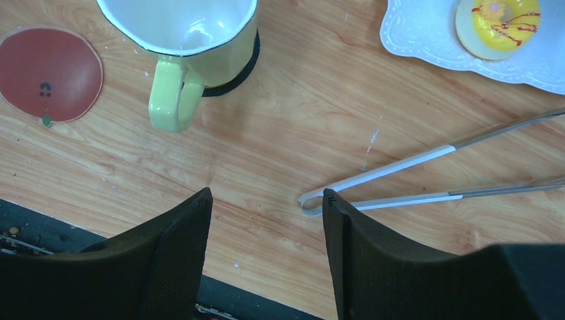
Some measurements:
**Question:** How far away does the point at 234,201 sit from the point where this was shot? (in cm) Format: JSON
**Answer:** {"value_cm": 26}

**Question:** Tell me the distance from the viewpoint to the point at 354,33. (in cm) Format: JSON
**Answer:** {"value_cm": 27}

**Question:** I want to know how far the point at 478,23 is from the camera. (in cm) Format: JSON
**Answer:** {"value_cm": 25}

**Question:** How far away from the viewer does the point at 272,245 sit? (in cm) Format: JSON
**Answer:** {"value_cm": 26}

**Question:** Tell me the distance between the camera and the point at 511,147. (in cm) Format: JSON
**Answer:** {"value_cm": 28}

